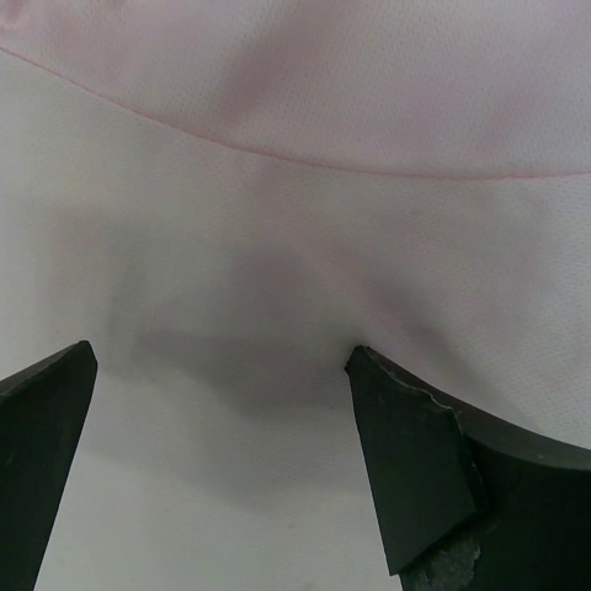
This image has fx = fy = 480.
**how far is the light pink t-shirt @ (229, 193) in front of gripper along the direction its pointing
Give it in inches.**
~1.3 in.

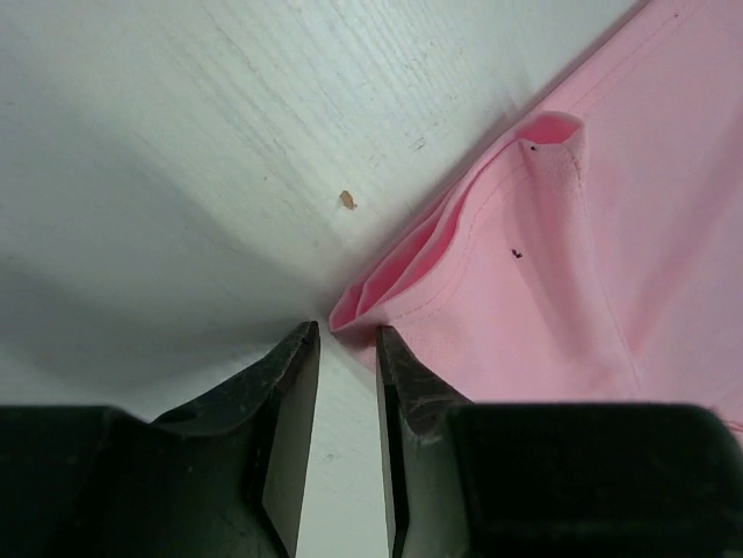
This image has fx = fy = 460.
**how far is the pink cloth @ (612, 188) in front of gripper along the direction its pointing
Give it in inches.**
~3.0 in.

